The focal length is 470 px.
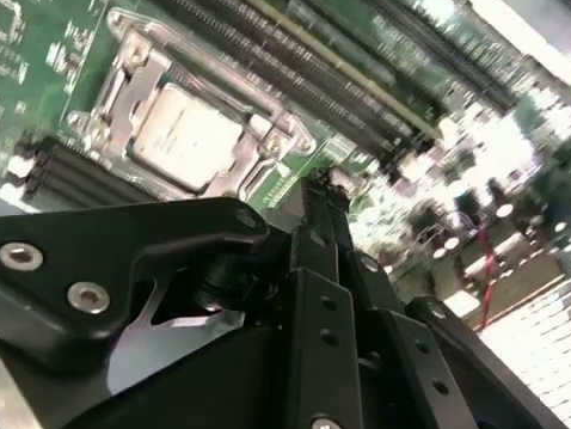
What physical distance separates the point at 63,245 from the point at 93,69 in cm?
15.6

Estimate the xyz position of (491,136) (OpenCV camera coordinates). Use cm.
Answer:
(8.9, -3.3, 20.5)

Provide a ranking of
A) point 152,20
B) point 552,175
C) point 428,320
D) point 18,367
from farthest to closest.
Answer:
1. point 552,175
2. point 152,20
3. point 428,320
4. point 18,367

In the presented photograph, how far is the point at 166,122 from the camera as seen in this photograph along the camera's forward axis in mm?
211

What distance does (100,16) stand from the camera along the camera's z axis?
19.4cm

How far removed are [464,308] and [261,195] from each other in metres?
0.12

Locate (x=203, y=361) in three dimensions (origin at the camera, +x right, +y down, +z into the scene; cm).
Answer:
(-1.3, 2.4, 7.5)

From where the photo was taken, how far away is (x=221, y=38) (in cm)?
19.1

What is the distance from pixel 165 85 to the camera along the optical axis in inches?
7.95

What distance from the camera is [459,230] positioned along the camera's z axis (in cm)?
23.0

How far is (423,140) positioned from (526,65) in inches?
1.86

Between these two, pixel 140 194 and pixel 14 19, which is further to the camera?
pixel 140 194

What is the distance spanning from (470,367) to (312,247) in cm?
4.4

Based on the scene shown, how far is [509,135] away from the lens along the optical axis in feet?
0.67

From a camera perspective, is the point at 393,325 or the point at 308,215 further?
the point at 308,215

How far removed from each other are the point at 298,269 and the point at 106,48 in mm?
154

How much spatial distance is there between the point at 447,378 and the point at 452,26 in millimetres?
142

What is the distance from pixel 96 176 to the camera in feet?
0.80

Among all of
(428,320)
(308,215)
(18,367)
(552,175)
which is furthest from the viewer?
(552,175)

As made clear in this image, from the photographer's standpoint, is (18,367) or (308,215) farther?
(308,215)

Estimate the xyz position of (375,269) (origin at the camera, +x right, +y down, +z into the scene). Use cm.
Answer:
(2.4, 1.5, 12.4)

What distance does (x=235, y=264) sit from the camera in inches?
4.21

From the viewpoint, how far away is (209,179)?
22.9cm
